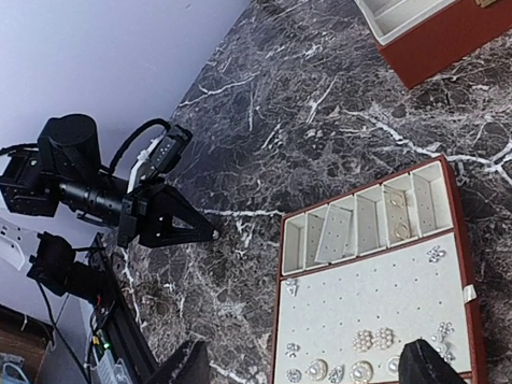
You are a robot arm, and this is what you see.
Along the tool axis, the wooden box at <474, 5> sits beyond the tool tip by 24.5 cm.
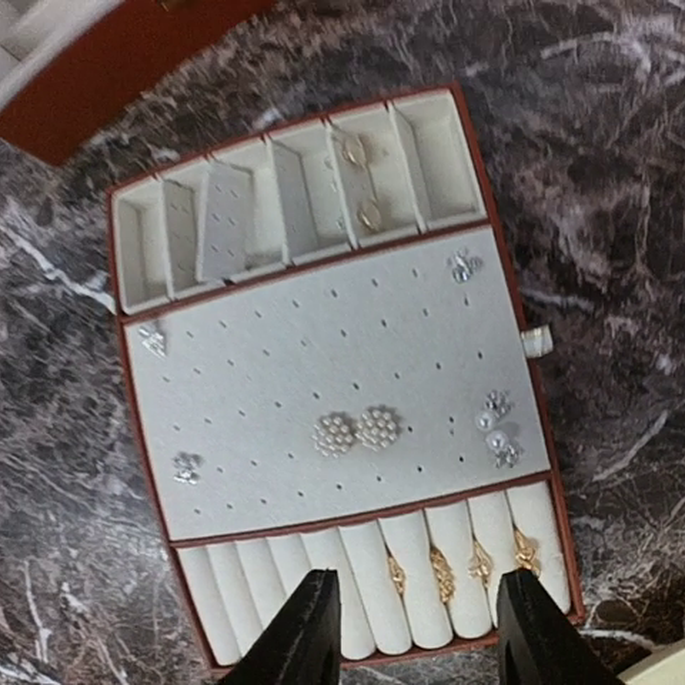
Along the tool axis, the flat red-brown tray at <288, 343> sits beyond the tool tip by 9.0 cm.
